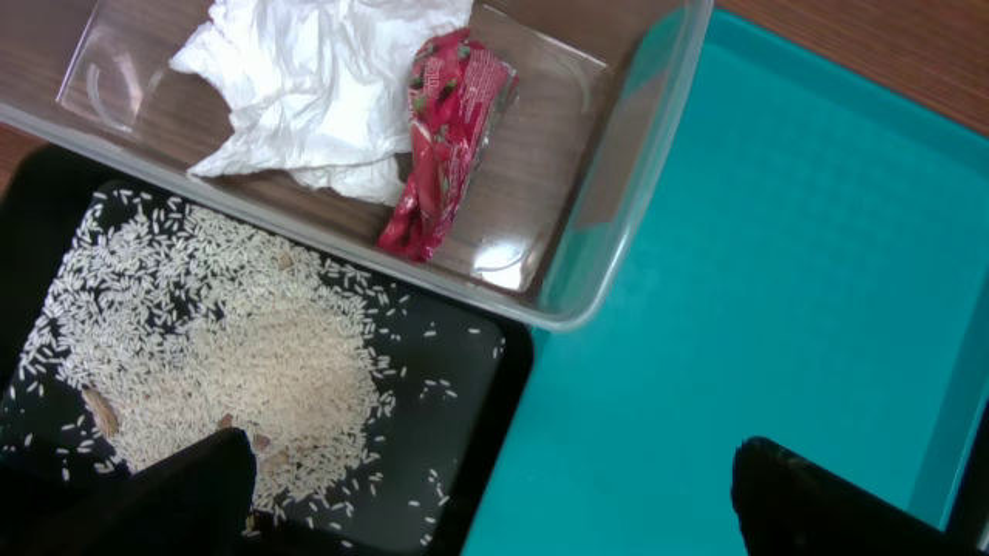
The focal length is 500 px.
The distance from the fingertips to the teal tray at pixel (x=788, y=329) is 30.0 centimeters.
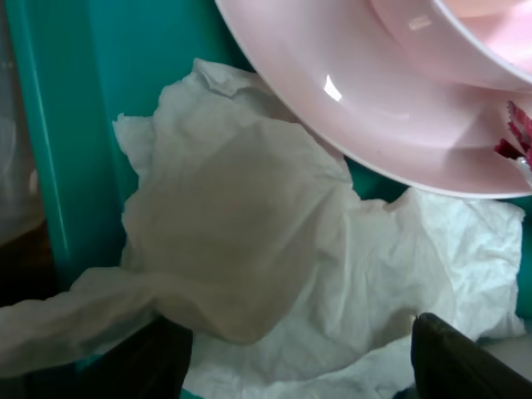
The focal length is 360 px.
The distance from the fingertips to the pale pink plate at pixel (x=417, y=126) is 7.7 centimeters.
